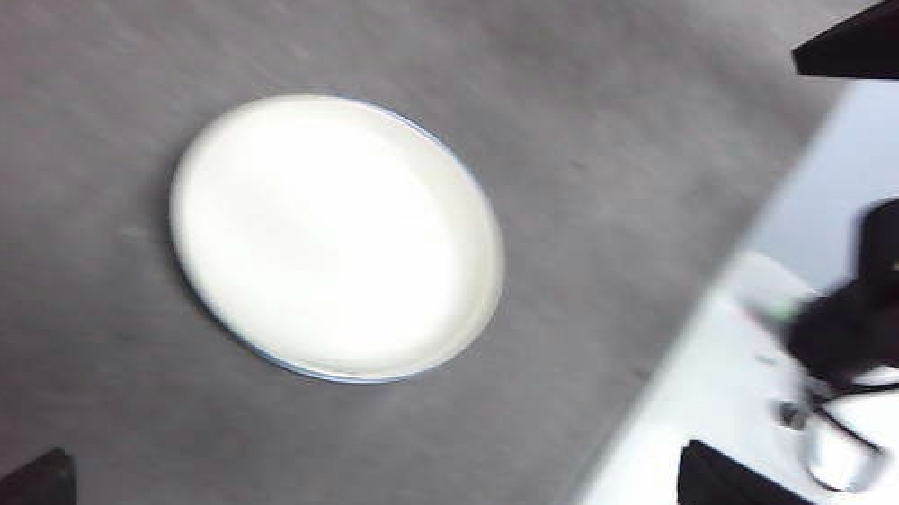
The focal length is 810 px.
Measured only along the gripper's pointing direction, how far away from the fingertips is the white plate near 335,238?
[A] 39.3 centimetres
[B] 86.3 centimetres
A
Measured only along the gripper's pointing direction, how far away from the fingertips is the blue plate near 335,371?
[A] 48.6 centimetres
[B] 32.4 centimetres
B
Which way is the white plate near 335,238 from the fingertips, left or right, and how far?
[A] left: 3.0 centimetres
[B] right: 3.0 centimetres
A
Camera view: the blue plate near 335,371 left or right of the gripper?
[A] right
[B] left
B
